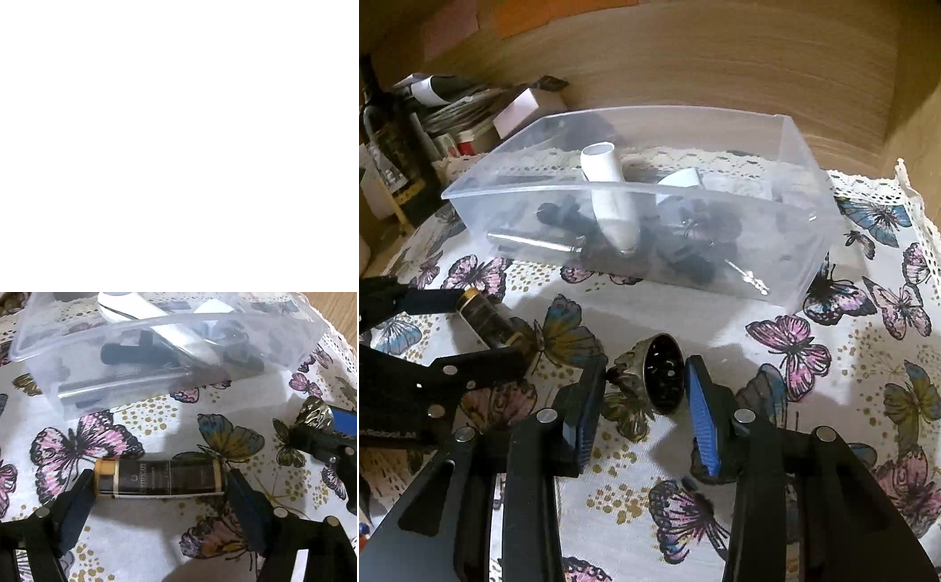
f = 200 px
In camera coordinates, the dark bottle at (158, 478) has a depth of 11.2 cm.
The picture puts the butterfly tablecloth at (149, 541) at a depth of 10.6 cm.
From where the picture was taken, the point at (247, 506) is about 8.5 cm away.
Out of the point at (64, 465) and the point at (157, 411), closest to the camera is the point at (64, 465).
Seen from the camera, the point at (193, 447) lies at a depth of 13.8 cm.
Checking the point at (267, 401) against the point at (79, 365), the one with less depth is the point at (79, 365).
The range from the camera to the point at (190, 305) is 22.5 cm.
